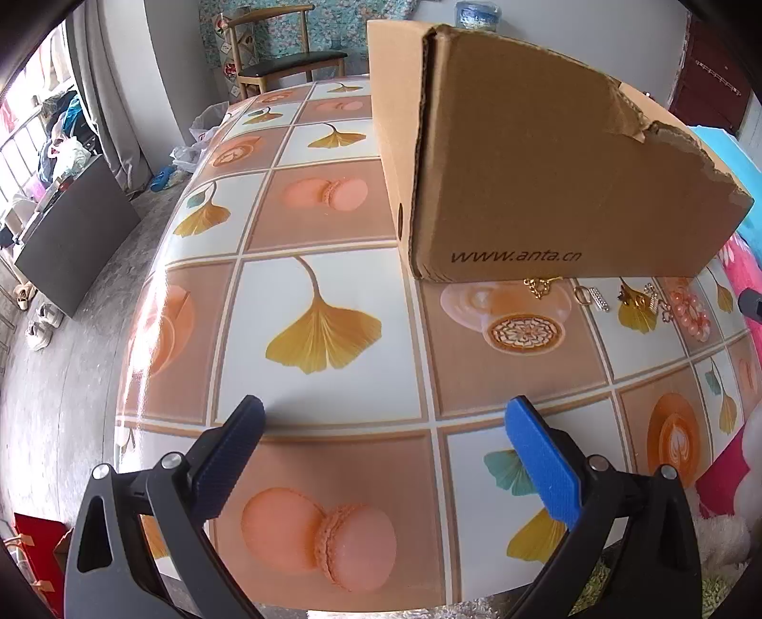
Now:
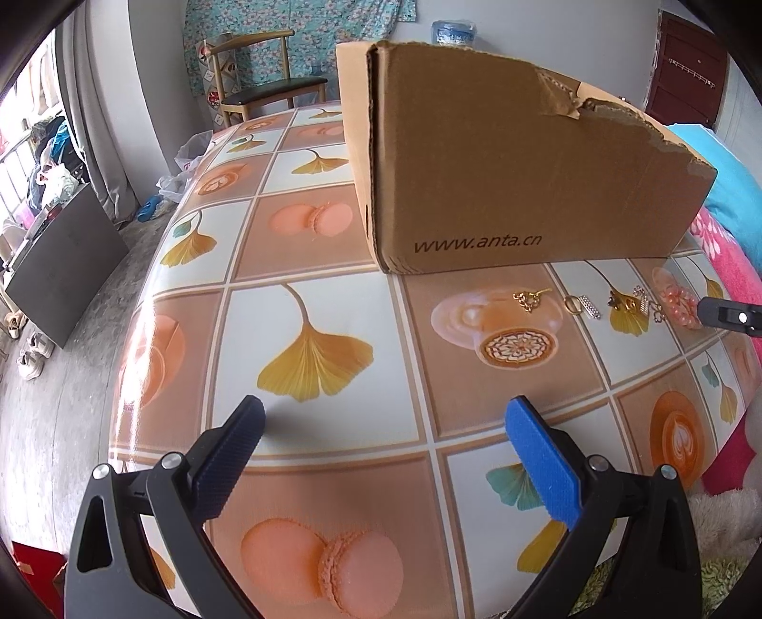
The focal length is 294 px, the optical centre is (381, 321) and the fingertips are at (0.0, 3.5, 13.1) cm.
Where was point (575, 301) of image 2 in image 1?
[585, 291]
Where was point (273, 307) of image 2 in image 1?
[284, 280]
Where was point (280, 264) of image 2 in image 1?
[293, 237]
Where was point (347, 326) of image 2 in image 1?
[357, 301]
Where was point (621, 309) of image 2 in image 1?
[630, 304]
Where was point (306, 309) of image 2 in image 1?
[317, 282]
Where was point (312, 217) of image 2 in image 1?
[326, 191]
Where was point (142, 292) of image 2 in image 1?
[153, 262]
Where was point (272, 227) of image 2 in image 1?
[287, 200]
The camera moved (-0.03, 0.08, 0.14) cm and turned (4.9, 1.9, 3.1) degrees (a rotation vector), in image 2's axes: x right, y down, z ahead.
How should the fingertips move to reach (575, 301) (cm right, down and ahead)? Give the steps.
In image 1: (585, 291)
Lens distortion: too large to triangulate
Depth by eye ≈ 14.7 cm
Right of the camera ≈ 11.6 cm
Down from the camera ≈ -1.2 cm
From the fingertips = (right, down, depth) - fingertips = (11.6, -1.2, 14.7) - (0.0, 3.5, 13.1) = (11.6, -4.7, 1.6) cm
If I closed now, would that point be between the fingertips? no
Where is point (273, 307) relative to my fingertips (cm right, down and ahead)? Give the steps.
In image 1: (284, 280)
Lens distortion: small
Corrected for the turn = (284, 280) rotated by (-4.9, -1.9, -3.1) degrees = (272, 311)
Disparity in y = 311 - 307 = 4 px, too small to triangulate
Depth by eye ≈ 14.5 cm
Right of the camera ≈ -5.6 cm
Down from the camera ≈ -0.7 cm
From the fingertips = (right, down, depth) - fingertips = (-5.6, -0.7, 14.5) - (0.0, 3.5, 13.1) = (-5.6, -4.2, 1.4) cm
If I closed now, would that point be between the fingertips? no
